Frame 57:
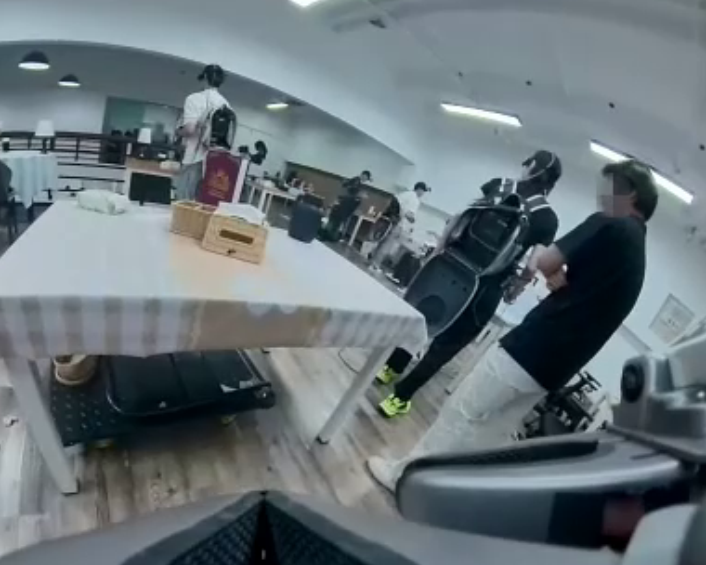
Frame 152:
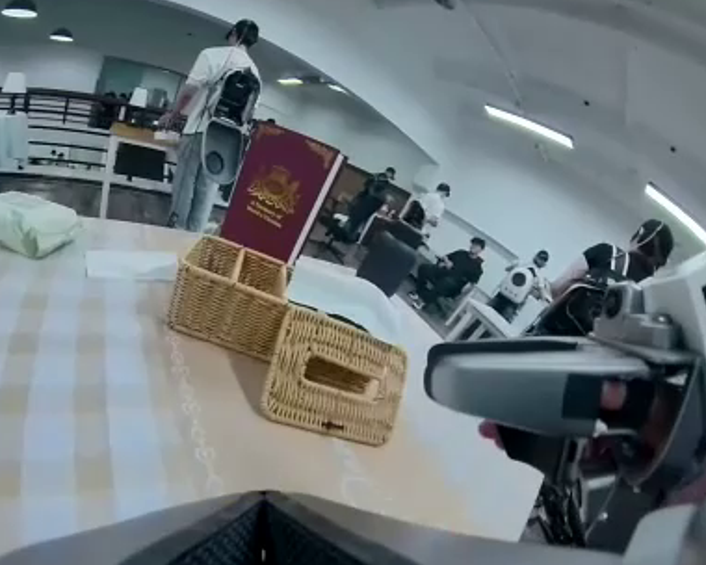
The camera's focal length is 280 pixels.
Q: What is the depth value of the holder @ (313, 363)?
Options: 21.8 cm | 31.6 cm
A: 31.6 cm
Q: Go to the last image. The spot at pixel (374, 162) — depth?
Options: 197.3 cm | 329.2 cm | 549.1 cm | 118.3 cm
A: 549.1 cm
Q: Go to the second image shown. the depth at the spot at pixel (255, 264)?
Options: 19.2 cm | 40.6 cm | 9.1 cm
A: 40.6 cm
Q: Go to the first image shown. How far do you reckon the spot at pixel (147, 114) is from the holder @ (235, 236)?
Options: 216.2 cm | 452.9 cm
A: 452.9 cm
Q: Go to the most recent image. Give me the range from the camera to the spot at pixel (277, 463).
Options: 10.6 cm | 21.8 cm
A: 21.8 cm
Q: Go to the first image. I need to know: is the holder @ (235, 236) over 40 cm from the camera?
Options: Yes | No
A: Yes
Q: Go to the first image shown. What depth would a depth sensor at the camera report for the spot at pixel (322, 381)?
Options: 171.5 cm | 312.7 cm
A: 171.5 cm
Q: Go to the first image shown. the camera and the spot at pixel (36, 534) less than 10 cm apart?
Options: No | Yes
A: No
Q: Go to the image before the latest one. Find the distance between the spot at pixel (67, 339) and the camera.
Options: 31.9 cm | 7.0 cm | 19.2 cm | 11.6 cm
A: 31.9 cm
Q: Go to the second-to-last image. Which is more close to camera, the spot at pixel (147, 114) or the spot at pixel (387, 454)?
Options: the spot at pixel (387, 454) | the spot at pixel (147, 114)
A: the spot at pixel (387, 454)
